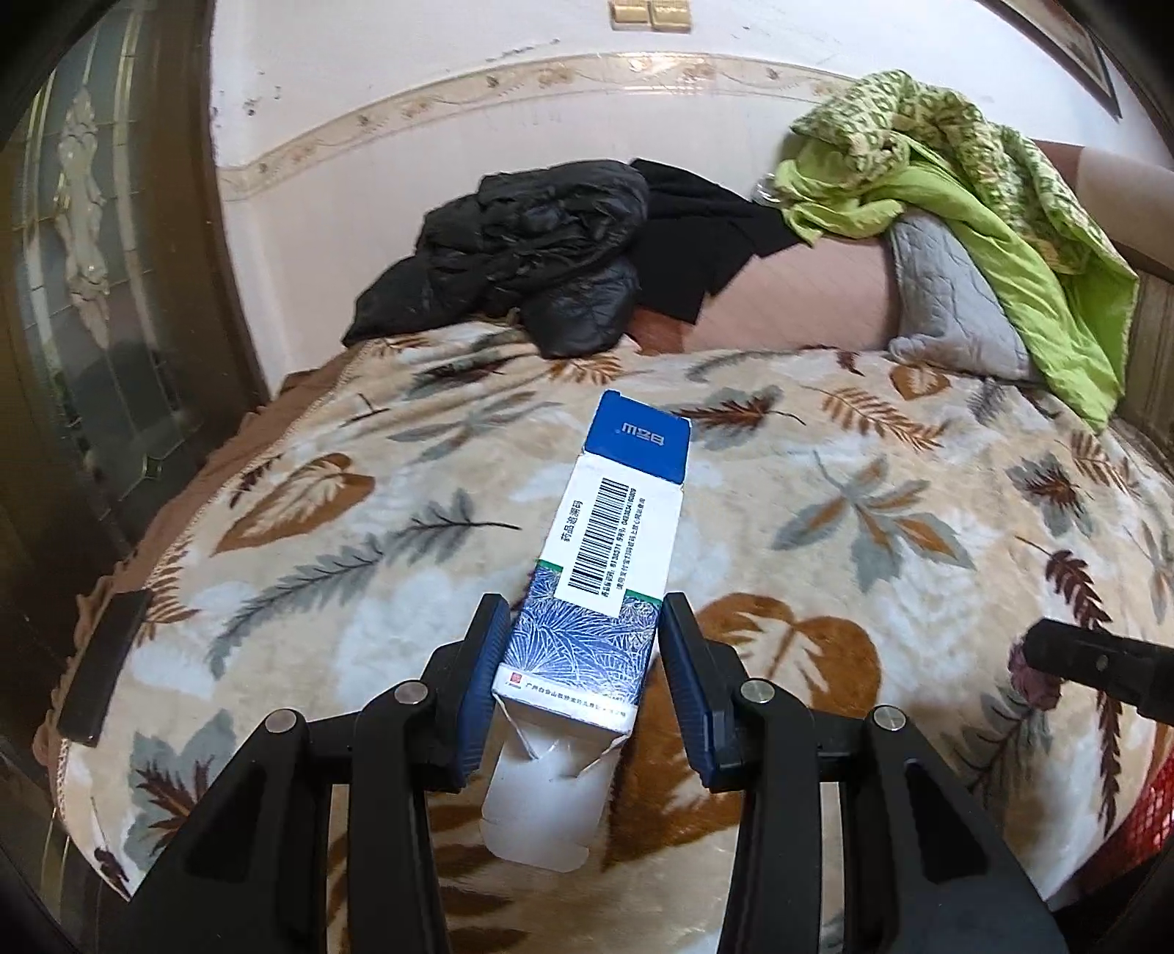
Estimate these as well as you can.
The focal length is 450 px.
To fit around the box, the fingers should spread 3 cm.
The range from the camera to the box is 10 cm.
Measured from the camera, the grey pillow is 47 cm away.
